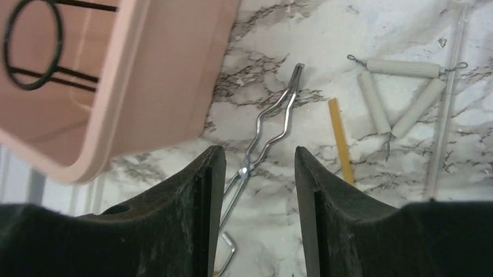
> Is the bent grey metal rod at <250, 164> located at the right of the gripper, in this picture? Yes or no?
No
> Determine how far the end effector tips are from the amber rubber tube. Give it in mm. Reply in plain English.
The amber rubber tube sits 135 millimetres from the gripper's fingertips.
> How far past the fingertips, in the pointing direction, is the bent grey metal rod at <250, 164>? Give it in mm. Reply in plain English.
Counting only the direction the gripper points, the bent grey metal rod at <250, 164> is ahead of the jaw tips by 73 millimetres.
